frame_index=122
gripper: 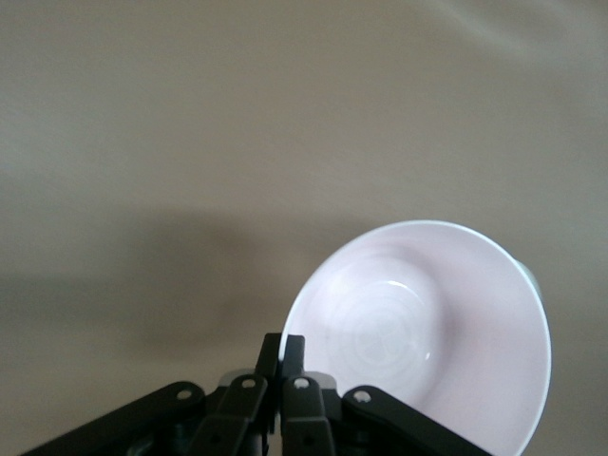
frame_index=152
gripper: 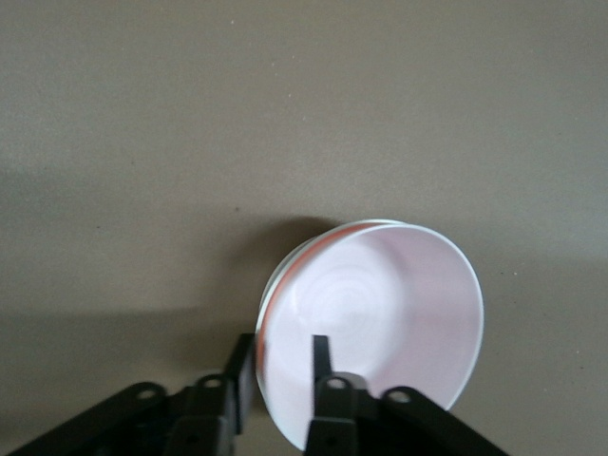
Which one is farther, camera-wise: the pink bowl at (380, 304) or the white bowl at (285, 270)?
pink bowl
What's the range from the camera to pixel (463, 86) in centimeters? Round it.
23
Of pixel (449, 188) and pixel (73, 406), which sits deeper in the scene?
pixel (449, 188)
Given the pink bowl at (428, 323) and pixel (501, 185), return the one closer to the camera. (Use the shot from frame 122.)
pink bowl at (428, 323)
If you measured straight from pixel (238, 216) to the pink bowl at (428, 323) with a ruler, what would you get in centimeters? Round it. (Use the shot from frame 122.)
17
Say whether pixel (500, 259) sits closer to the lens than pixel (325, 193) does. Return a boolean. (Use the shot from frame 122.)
true
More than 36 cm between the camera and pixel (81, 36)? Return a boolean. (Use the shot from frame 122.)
false
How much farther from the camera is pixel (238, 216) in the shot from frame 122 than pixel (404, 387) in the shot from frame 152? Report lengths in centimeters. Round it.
19
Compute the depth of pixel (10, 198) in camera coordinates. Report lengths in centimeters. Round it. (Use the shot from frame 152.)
16
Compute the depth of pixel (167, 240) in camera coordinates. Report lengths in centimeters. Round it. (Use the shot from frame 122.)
29
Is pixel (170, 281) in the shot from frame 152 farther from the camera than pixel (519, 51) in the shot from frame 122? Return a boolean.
false
